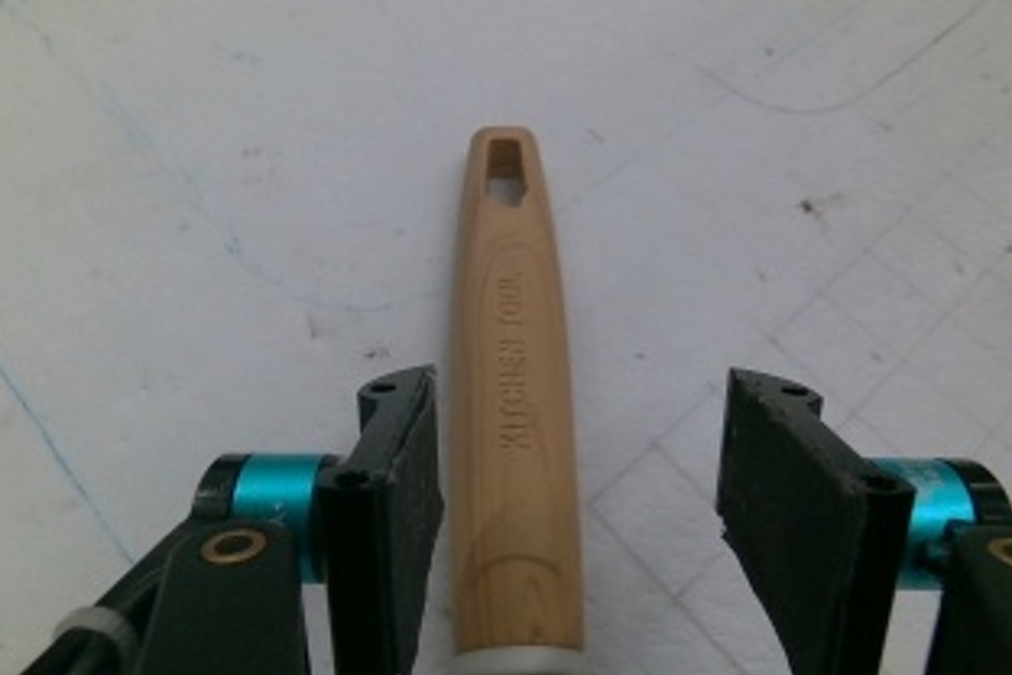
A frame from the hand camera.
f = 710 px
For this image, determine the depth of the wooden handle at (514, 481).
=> I'd estimate 4.7 inches.
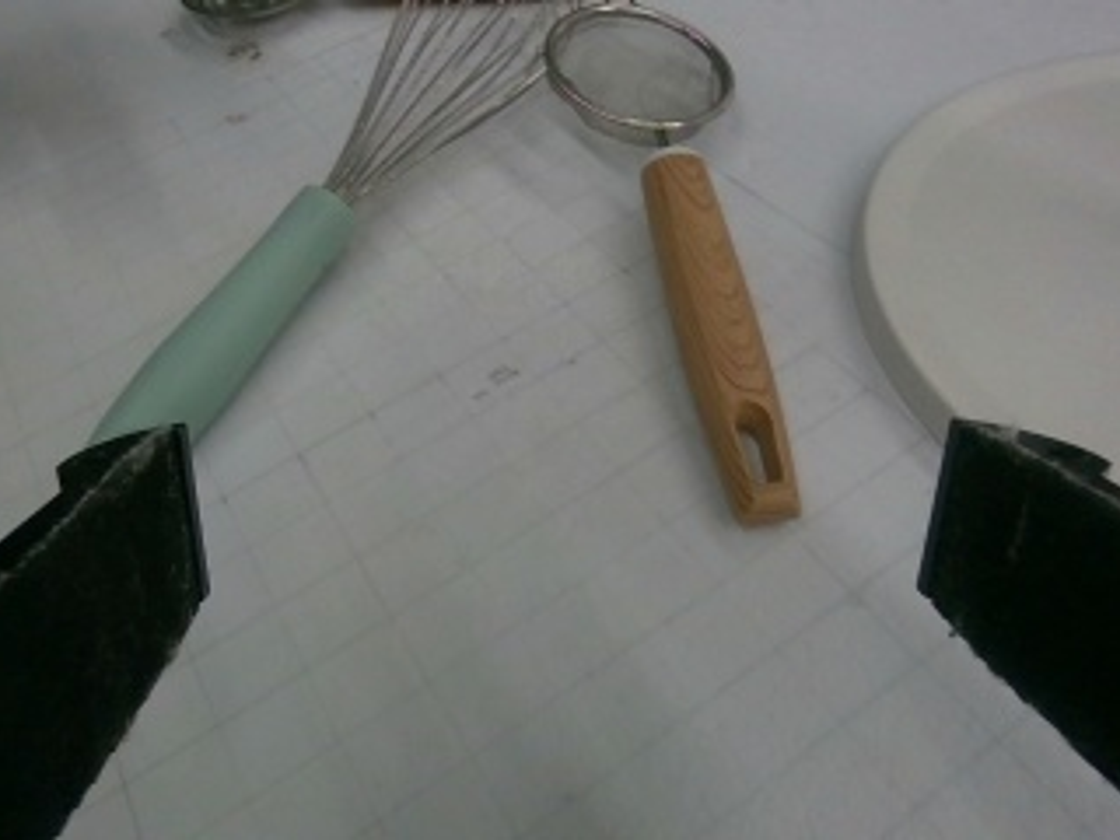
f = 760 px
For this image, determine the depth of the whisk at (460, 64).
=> I'd estimate 12.9 inches.
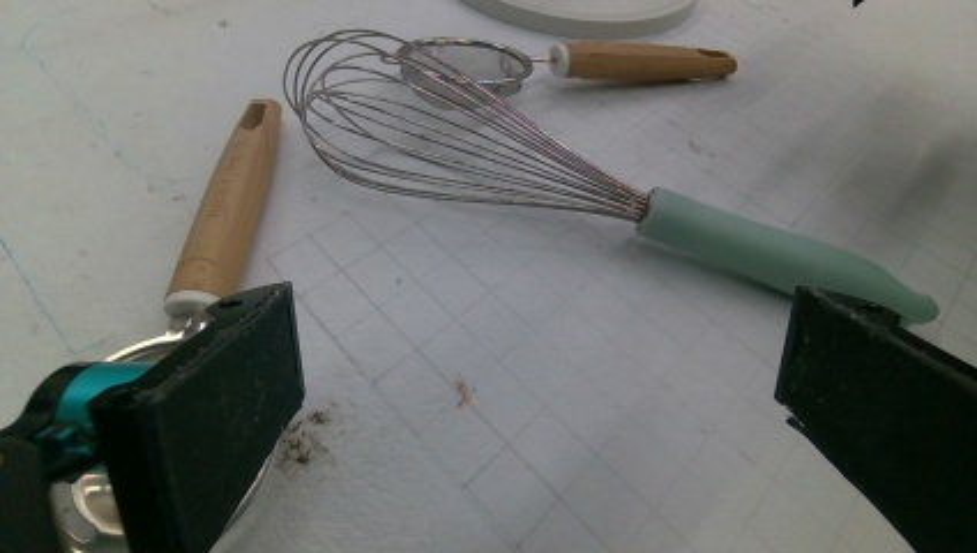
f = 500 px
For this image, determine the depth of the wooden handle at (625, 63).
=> I'd estimate 10.9 inches.
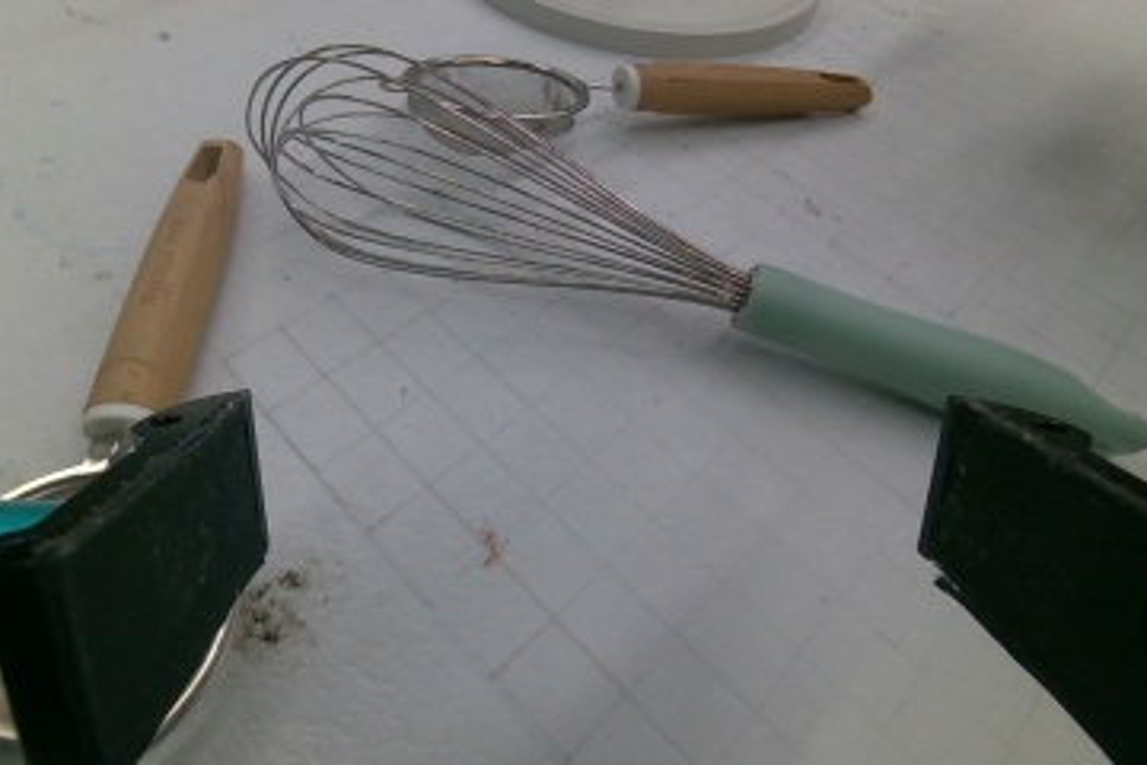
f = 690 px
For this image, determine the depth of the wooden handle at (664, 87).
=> I'd estimate 10.6 inches.
